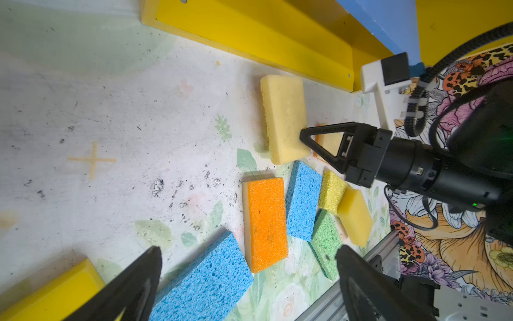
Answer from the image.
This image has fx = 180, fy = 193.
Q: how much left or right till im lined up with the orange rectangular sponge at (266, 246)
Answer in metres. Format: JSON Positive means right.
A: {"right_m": 0.025}
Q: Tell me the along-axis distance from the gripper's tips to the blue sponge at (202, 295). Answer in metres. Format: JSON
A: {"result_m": 0.053}
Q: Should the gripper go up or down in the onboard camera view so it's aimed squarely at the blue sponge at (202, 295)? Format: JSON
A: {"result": "down"}
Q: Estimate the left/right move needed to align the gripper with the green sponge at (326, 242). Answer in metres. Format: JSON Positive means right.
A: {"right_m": 0.154}
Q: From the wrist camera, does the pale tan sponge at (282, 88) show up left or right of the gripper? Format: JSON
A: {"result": "right"}
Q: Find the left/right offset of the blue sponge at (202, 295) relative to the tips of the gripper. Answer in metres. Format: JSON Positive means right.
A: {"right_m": -0.052}
